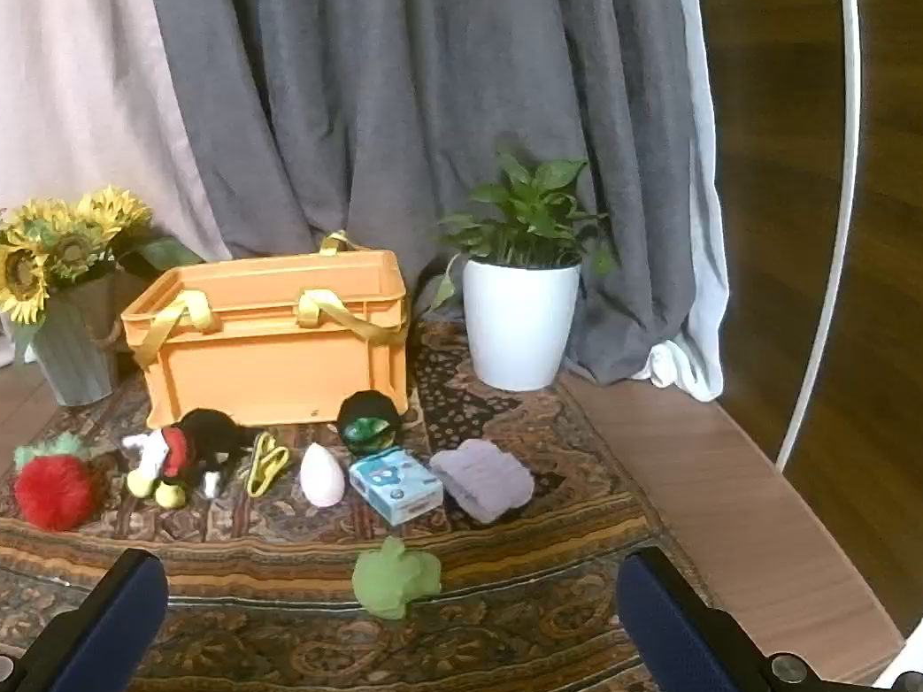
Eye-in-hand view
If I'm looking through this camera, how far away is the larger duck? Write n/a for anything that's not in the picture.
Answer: n/a
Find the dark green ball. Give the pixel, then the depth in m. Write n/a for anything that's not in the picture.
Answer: x=368, y=419, 0.510 metres
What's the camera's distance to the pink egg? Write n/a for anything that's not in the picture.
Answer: Approx. 0.467 metres.
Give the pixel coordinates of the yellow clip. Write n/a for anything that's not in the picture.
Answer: x=266, y=463
